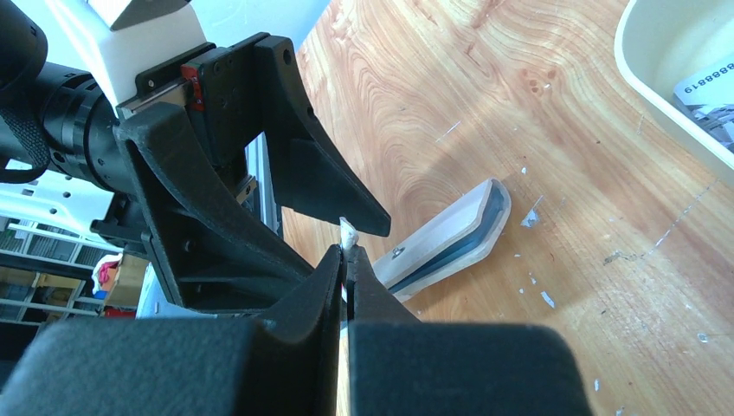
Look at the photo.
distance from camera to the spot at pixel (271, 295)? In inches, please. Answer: 7.1
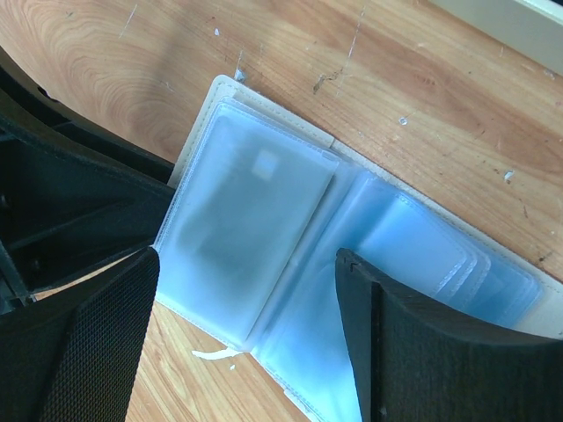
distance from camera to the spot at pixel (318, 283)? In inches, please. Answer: 6.1
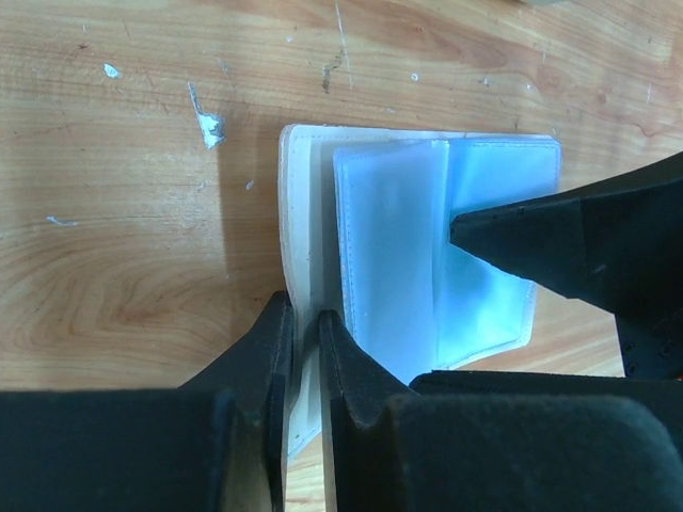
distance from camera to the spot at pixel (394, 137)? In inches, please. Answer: 6.4
